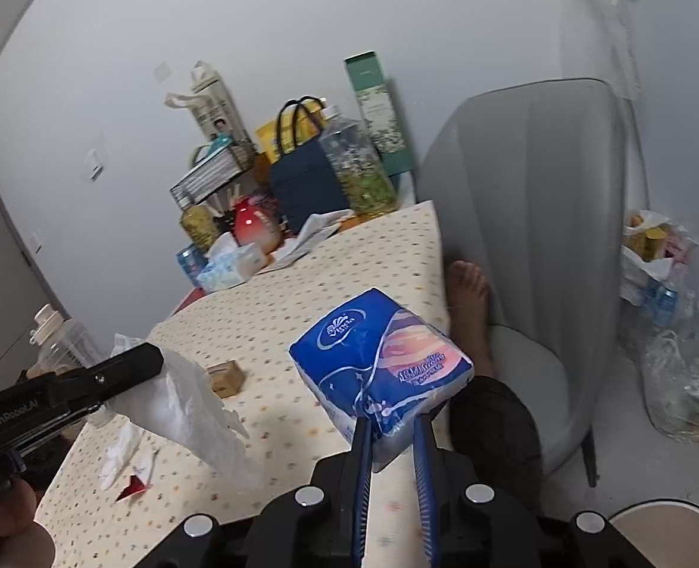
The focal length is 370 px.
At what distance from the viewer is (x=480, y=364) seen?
55.4cm

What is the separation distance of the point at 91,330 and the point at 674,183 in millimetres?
2504

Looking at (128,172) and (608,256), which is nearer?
(608,256)

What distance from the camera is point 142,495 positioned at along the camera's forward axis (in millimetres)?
297

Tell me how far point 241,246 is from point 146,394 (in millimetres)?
605

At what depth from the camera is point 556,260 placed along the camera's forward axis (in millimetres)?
499

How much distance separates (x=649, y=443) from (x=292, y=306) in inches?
37.42

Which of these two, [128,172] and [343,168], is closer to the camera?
[343,168]

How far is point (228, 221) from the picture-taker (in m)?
1.015

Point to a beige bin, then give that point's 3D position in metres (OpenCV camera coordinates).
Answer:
(669, 543), at (0.471, 0.371, 0.274)

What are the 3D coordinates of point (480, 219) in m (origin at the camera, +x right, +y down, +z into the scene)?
(0.245, -0.127, 0.656)

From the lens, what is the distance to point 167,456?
339 mm

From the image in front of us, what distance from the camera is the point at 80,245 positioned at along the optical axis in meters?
1.346

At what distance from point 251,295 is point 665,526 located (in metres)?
0.774

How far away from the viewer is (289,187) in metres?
0.768

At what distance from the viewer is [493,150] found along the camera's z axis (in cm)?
58.8

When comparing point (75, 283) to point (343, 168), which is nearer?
point (343, 168)

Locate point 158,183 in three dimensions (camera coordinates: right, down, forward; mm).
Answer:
(-696, -379, 1167)
